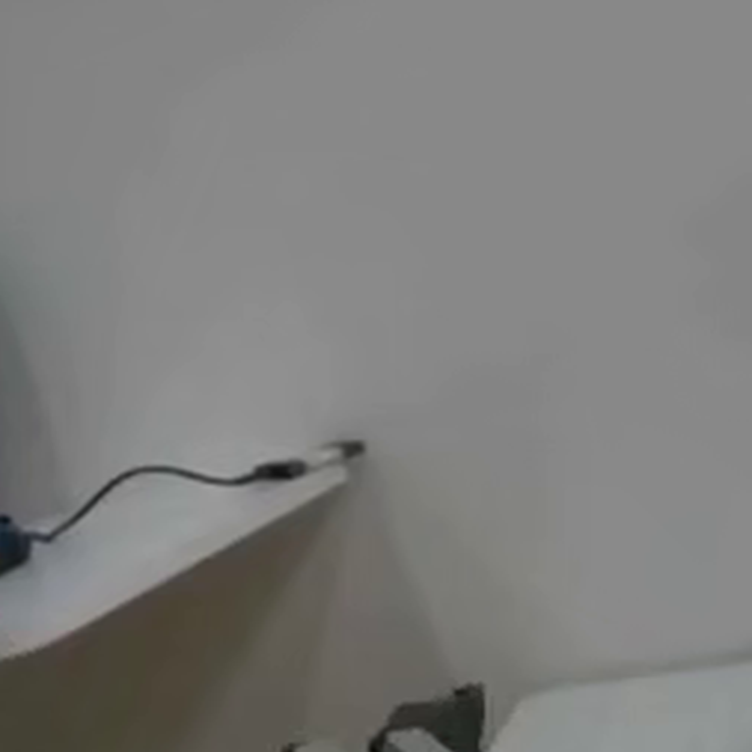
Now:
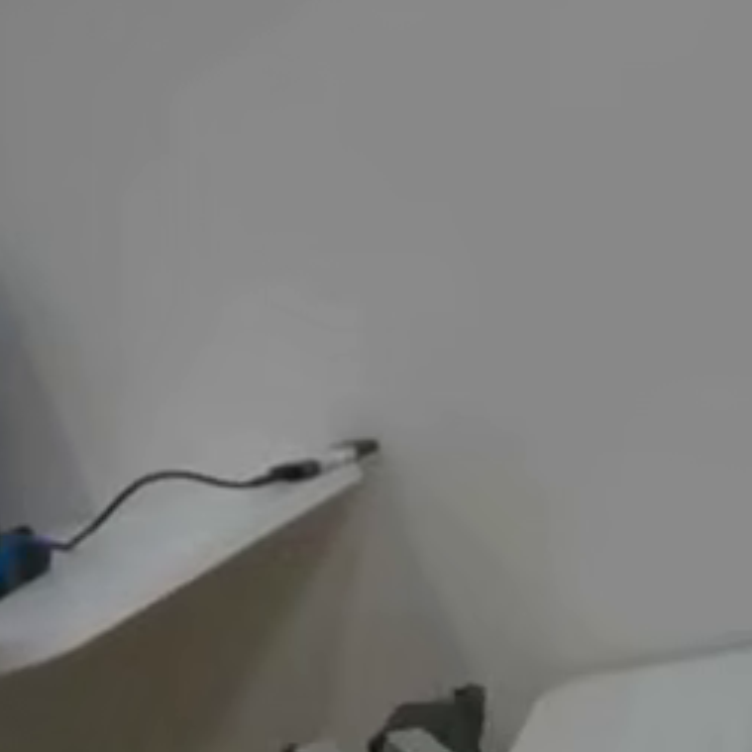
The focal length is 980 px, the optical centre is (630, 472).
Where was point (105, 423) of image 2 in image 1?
[90, 414]
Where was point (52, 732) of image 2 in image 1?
[22, 724]
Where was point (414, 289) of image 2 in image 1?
[407, 292]
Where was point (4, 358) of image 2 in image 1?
out of view
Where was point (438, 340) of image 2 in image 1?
[429, 344]
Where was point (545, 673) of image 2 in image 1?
[524, 680]
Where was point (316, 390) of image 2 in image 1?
[304, 390]
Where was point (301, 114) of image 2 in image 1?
[300, 113]
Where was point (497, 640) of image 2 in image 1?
[477, 646]
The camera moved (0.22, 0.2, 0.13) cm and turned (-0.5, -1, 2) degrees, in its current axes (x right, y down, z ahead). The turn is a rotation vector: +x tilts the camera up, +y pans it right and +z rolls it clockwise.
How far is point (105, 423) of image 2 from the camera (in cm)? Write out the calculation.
In image 1: (90, 414)
Lens distortion: small
With the camera's turn undone = (90, 414) rotated by (0.5, 1, -2) degrees = (110, 424)
Disparity in x = 110 - 105 = 5 px, too small to triangulate
Depth by eye ≈ 81.0 cm
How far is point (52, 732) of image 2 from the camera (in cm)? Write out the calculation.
In image 1: (22, 724)
Lens distortion: too large to triangulate
Depth by eye ≈ 89.0 cm
